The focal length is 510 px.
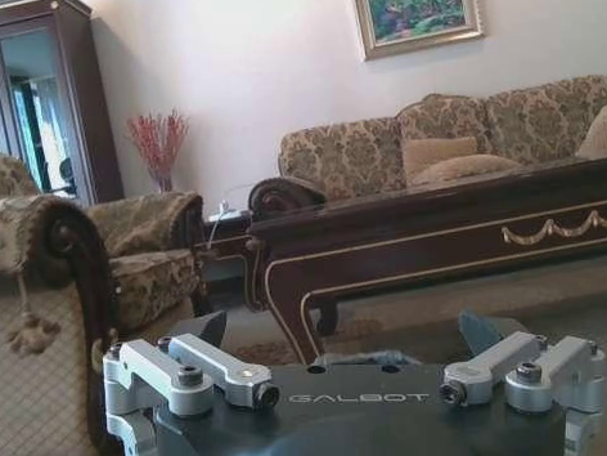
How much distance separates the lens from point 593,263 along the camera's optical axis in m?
2.303

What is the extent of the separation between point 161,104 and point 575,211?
9.470ft

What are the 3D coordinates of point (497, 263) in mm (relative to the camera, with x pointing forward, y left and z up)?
(1262, -485, -89)

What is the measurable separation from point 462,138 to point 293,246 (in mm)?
2032

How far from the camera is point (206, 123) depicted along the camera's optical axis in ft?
11.288

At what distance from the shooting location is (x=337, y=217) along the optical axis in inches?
48.75

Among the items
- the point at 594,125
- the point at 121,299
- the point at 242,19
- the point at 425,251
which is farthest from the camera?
the point at 242,19

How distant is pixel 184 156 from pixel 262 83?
731mm

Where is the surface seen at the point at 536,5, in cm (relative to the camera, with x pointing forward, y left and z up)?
(319.0, -152.4, 144.9)

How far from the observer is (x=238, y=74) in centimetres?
339.9

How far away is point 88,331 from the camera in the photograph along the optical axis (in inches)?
48.72

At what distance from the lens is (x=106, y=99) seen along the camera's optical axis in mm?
3482

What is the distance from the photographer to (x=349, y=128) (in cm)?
309.5

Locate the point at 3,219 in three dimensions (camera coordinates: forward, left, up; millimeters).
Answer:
(1052, 618, 18)

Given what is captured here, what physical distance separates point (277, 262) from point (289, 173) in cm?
185.5

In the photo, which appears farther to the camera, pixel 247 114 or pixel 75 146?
pixel 247 114

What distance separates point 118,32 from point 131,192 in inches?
43.68

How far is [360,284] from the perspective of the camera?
128.4cm

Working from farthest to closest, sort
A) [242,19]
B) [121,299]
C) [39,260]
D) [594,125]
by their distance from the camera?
[242,19] → [594,125] → [121,299] → [39,260]

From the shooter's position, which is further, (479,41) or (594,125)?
(479,41)

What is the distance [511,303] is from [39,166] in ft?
9.253

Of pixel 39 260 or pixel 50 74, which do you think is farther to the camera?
pixel 50 74

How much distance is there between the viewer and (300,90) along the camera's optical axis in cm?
337.1
